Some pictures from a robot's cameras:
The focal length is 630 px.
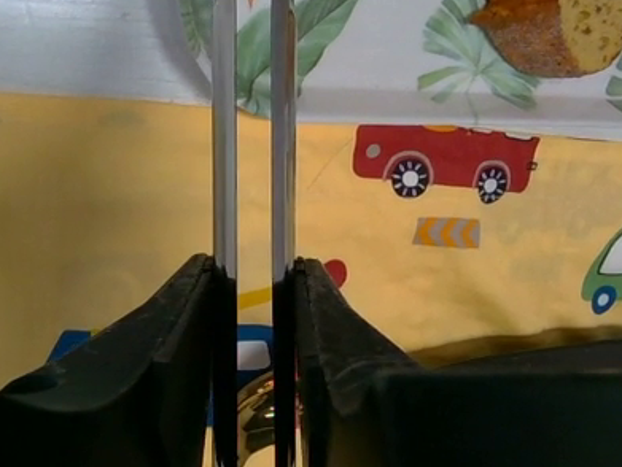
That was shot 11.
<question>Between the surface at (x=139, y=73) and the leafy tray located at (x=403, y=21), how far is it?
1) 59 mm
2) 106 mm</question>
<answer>2)</answer>
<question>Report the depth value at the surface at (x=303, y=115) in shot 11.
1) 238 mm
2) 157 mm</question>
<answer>1)</answer>
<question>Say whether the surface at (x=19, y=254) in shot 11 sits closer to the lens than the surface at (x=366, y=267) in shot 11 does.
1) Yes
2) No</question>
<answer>1)</answer>
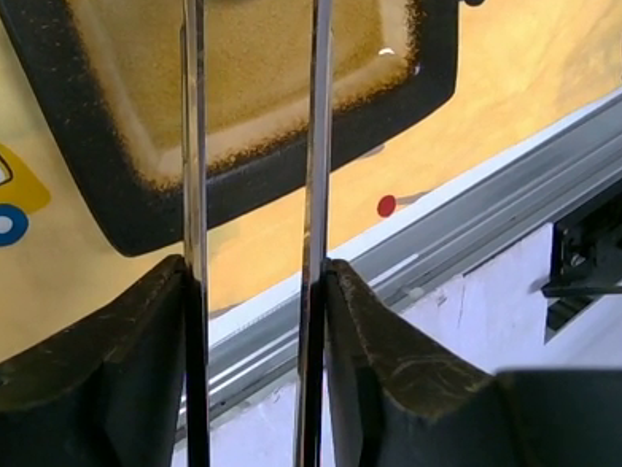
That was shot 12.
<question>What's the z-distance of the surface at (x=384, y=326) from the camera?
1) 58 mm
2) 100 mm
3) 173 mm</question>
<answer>2)</answer>
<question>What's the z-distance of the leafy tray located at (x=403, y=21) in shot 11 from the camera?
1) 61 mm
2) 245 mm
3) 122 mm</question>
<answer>2)</answer>
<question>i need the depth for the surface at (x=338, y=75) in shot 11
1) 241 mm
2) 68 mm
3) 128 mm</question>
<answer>1)</answer>
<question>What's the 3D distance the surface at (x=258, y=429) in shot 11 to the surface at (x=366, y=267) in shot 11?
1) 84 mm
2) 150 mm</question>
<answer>1)</answer>
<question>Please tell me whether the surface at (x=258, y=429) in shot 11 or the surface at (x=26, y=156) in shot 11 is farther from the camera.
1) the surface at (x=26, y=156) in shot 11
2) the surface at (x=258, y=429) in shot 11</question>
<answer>2)</answer>
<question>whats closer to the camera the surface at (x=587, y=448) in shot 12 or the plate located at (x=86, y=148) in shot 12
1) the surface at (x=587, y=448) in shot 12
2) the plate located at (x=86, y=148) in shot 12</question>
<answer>1)</answer>
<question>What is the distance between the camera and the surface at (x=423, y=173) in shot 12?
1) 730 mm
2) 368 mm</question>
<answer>2)</answer>
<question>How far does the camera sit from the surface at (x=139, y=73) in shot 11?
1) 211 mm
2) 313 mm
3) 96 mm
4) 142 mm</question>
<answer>1)</answer>
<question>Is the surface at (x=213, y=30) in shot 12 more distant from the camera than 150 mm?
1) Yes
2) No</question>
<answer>1)</answer>
